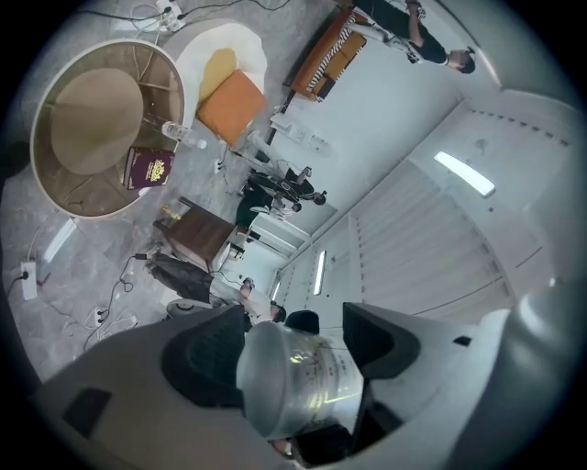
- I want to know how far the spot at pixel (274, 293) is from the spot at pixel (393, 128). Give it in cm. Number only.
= 643.0
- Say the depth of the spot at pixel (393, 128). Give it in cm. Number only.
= 203.8
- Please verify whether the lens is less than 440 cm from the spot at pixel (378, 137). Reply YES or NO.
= YES
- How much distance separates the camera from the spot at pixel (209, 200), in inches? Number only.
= 79.1
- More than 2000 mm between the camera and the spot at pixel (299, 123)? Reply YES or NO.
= YES
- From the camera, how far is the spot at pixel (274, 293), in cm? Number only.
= 550.4
